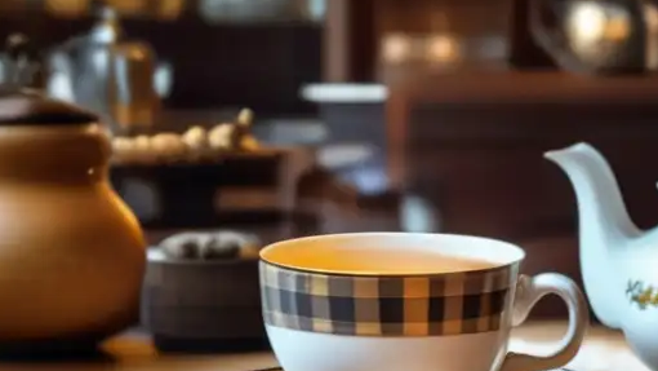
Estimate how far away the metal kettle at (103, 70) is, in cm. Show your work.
Edge pixels: (114, 9), (114, 132)
Actual size ≈ 20.9 cm
Size in the image = 132 - 9 = 123 px
Focal length ≈ 1560 px
Depth = focal length · actual size / size in the image = 1560 · 20.9 / 123 = 265.1 cm
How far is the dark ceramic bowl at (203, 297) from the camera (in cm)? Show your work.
Edge pixels: (141, 294), (260, 294)
Actual size ≈ 9.4 cm
Size in the image = 260 - 141 = 119 px
Depth = focal length · actual size / size in the image = 1560 · 9.4 / 119 = 123.2 cm
